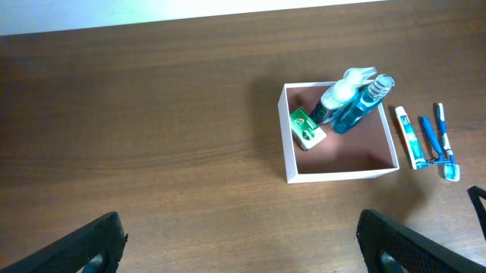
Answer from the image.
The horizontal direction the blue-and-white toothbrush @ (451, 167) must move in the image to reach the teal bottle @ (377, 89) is left.
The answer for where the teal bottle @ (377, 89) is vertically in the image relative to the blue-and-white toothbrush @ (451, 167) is up.
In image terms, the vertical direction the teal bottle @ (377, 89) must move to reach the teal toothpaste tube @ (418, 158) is down.
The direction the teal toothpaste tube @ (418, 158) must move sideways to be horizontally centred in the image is left.
